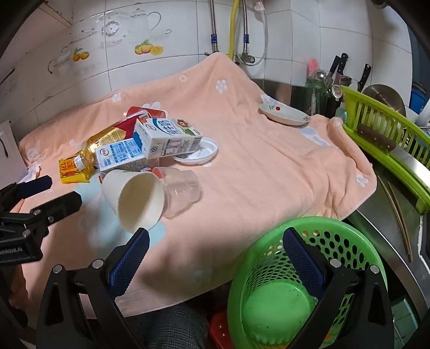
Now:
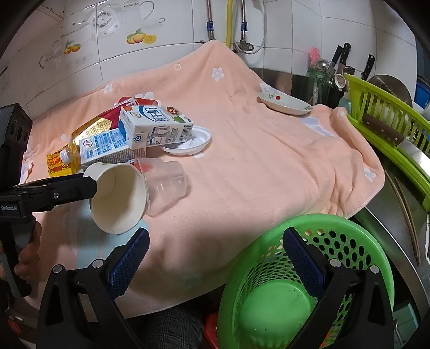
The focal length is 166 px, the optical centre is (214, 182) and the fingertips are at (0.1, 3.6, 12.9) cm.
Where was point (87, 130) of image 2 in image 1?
[102, 138]
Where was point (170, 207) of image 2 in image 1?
[185, 210]
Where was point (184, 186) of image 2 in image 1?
[197, 191]
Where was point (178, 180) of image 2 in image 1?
[190, 187]
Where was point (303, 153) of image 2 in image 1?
[300, 163]
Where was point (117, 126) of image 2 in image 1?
[132, 137]
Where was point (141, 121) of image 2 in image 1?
[156, 133]
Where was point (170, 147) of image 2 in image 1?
[181, 157]
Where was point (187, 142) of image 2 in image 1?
[196, 153]
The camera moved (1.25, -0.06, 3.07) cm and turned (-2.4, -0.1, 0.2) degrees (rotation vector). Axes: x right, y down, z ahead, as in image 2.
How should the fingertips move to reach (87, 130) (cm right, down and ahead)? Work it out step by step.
In image 1: (102, 138)
Lens distortion: too large to triangulate
Estimated depth ≈ 21.3 cm
Right of the camera ≈ -21.9 cm
Down from the camera ≈ -9.1 cm
From the fingertips = (right, down, depth) - fingertips = (-21.9, -9.1, 21.3) - (0.1, 3.6, 12.9) = (-22.0, -12.7, 8.4) cm
Would closing now pinch that exact spot? no
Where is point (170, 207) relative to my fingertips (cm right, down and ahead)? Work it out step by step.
In image 1: (185, 210)
Lens distortion: small
Without the rotation = (185, 210) rotated by (2.4, 0.1, -0.2) degrees = (186, 203)
Parallax in x = 186 - 170 = 16 px
Pixels from centre = 186 - 214 = -28 px
Depth = (focal length × move right - pixels from centre × move ahead) / parallax = (166 × 1.25 - (-28) × 3.07) / 16 = (207.5 - (-85.96)) / 16 = 293.46 / 16 = 18.3 cm
Right of the camera = (x - centre x) × depth / focal length = (170 - 214) × 18.3 / 166 = -4.9 cm
Down from the camera = (y - centre y) × depth / focal length = (207 - 182) × 18.3 / 166 = 2.8 cm
From the fingertips = (right, down, depth) - fingertips = (-4.9, 2.8, 18.3) - (0.1, 3.6, 12.9) = (-5.0, -0.8, 5.4) cm
Would closing now pinch that exact spot? no
